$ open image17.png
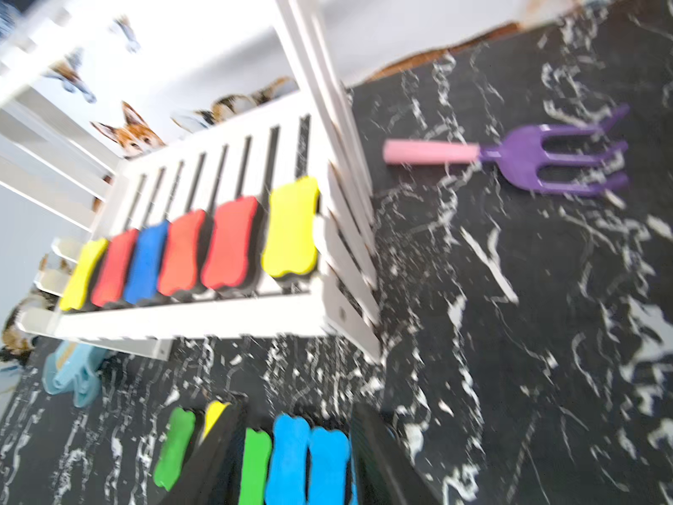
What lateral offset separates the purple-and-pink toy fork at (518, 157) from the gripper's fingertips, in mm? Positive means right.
220
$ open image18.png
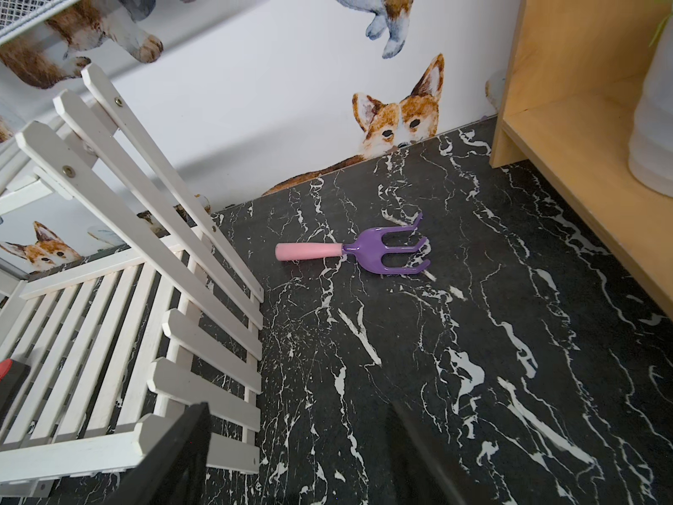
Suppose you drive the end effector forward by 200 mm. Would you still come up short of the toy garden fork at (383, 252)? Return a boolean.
true
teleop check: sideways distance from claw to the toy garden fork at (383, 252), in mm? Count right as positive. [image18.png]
111
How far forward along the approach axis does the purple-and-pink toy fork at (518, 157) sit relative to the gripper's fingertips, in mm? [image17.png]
235
